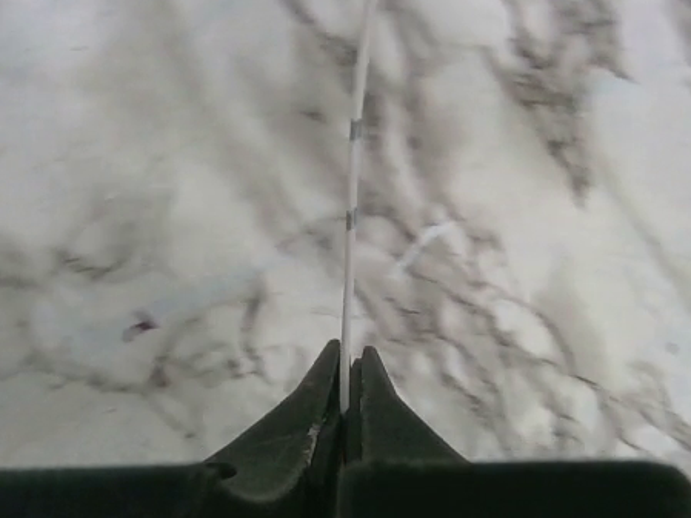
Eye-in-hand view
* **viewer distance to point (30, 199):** 6.7in
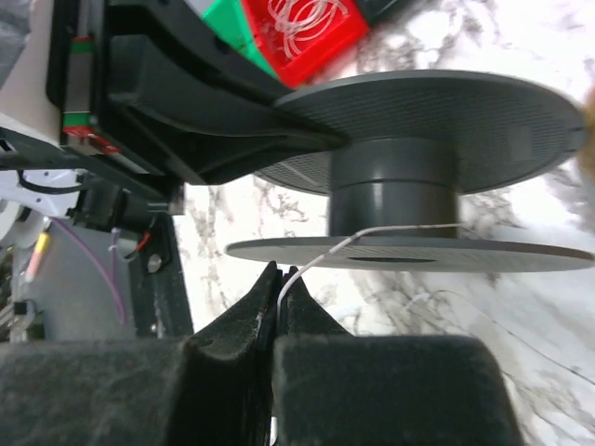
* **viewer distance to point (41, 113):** 3.9in
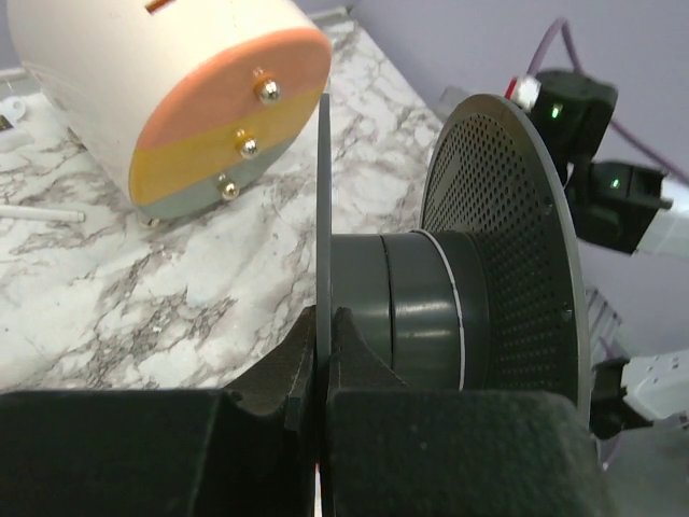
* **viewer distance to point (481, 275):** 6.7in
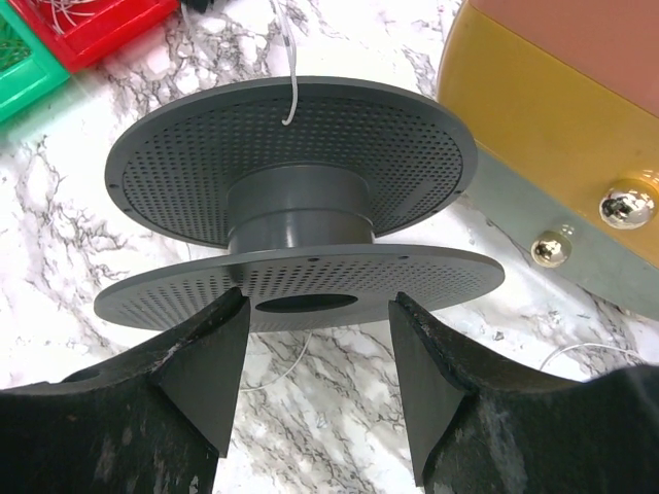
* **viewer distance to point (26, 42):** 13.6in
